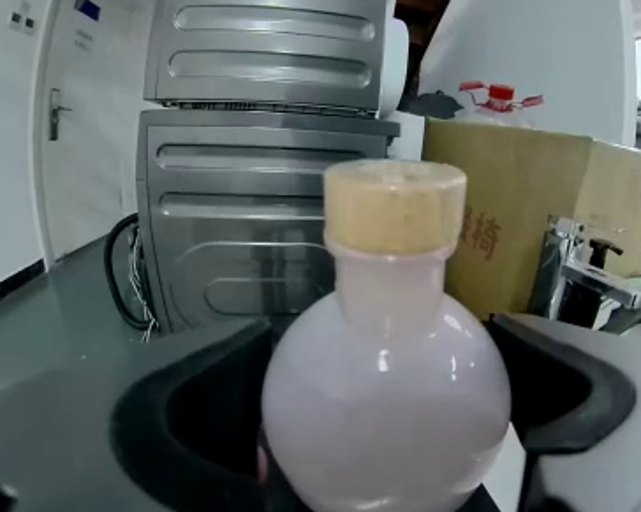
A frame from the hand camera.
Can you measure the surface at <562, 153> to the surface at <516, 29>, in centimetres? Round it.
About 112 centimetres, straight-line.
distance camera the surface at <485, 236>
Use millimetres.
Depth: 480 millimetres.
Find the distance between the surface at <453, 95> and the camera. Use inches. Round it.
The surface at <453, 95> sits about 54 inches away.
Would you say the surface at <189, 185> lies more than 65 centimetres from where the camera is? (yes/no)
no
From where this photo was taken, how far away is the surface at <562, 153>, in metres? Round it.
It's 0.27 metres away.
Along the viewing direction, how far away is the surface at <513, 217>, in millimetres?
The surface at <513, 217> sits about 392 millimetres away.
